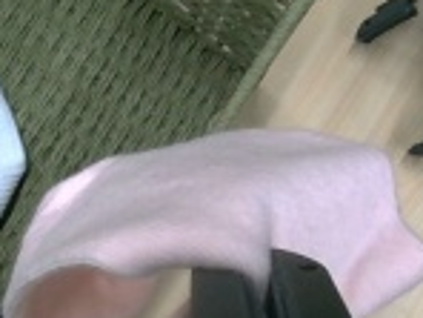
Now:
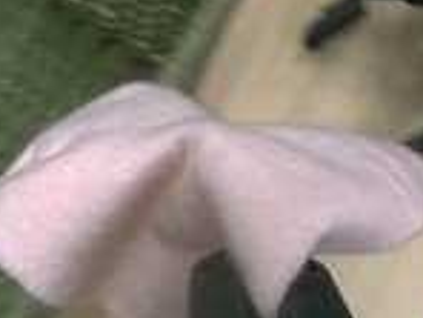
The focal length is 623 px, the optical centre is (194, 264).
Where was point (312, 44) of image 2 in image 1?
[366, 39]
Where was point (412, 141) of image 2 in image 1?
out of view
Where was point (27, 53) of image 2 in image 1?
[112, 40]
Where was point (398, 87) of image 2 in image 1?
out of view
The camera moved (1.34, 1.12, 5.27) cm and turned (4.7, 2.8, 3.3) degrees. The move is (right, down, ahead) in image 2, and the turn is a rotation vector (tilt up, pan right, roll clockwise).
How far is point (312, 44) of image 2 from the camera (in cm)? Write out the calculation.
Match in image 1: (366, 39)
Lens distortion: small
With the camera's turn undone = (366, 39) rotated by (-4.7, -2.8, -3.3) degrees = (318, 89)
Parallax in y = 89 - 44 = 45 px
Pixels from centre = 89 - 264 = -175 px
Depth = (focal length × move down - pixels from centre × move ahead) / parallax = (623 × 1.12 - (-175) × 5.27) / 45 = (697.76 - (-922.25)) / 45 = 1620.01 / 45 = 36.0 cm
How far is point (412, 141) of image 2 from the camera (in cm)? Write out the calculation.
Match in image 1: out of view, so can't triangulate
Depth by eye ≈ 34.7 cm
